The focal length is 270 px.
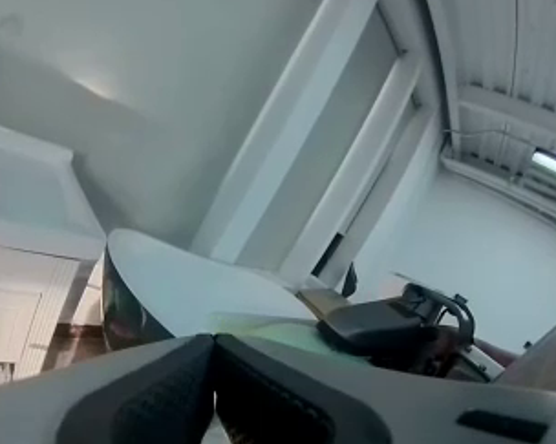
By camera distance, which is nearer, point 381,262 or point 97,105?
point 97,105

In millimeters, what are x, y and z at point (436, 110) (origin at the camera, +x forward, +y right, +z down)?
(2657, 1675, -1103)

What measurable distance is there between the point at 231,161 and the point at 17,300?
1149 mm

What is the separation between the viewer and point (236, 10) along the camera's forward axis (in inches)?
38.85

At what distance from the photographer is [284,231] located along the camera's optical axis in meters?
2.034

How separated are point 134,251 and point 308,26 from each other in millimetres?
1412

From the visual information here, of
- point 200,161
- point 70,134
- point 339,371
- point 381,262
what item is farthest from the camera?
point 381,262

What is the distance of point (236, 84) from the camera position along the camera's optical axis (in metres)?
1.179

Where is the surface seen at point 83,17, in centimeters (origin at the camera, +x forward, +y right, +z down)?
(60.4, -59.7, -67.1)

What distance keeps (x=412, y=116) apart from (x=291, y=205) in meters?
1.775

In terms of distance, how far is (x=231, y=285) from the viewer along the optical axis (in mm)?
1303

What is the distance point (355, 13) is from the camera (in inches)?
50.31

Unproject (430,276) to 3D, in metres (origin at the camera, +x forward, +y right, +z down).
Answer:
(3.475, 1.967, 0.707)

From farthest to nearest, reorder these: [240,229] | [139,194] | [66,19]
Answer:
1. [240,229]
2. [139,194]
3. [66,19]

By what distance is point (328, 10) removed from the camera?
128.2 centimetres

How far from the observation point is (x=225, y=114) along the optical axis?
121.4 cm

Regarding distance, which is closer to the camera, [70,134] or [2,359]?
[2,359]

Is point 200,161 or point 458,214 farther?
point 458,214

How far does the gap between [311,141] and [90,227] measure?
1535mm

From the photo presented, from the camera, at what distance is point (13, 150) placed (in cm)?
54.1

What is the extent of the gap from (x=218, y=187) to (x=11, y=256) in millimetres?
1115

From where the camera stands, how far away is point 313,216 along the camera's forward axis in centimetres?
218.9

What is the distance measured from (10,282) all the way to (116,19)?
0.891 m
